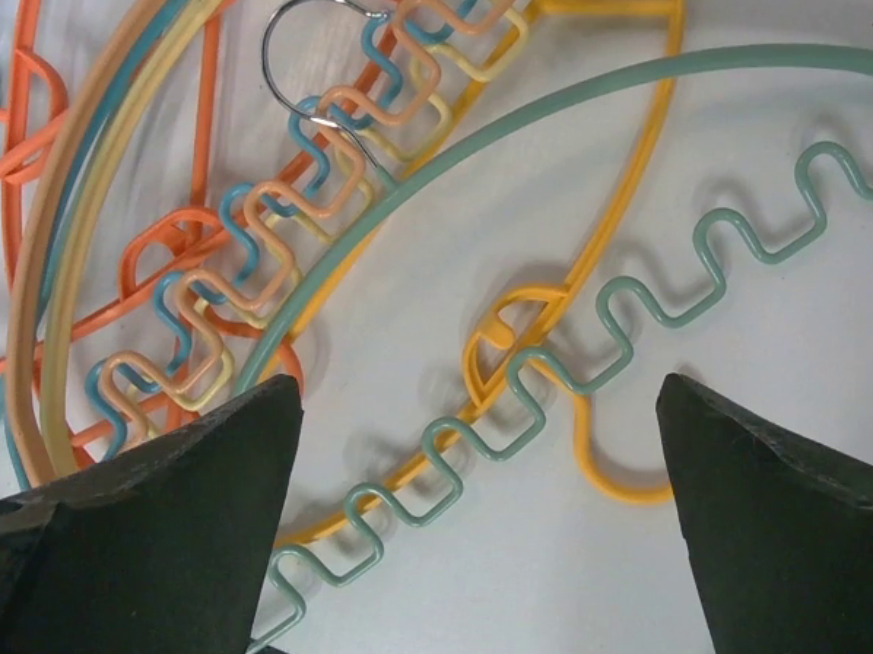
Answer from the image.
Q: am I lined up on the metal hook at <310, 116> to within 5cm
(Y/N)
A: N
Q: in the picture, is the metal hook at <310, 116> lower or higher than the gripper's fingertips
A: higher
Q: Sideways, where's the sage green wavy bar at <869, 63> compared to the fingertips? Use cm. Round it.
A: right 16cm
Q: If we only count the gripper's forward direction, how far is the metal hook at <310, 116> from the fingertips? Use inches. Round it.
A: 6in
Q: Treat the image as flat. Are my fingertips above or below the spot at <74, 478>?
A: above
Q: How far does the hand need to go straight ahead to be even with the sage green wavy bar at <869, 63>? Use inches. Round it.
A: 6in
